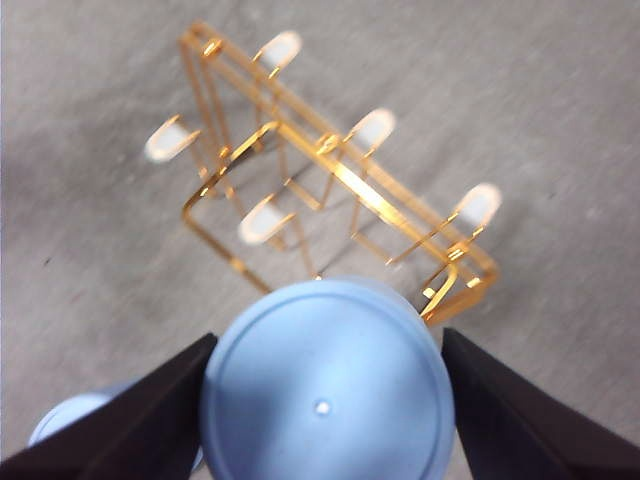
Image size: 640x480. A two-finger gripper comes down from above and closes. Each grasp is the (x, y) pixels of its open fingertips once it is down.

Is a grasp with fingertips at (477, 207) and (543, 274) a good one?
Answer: No

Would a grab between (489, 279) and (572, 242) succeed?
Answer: No

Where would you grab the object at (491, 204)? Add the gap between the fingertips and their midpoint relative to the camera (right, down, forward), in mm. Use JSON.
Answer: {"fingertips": [[439, 200], [491, 239]], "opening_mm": 41, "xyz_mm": [88, -12, 288]}

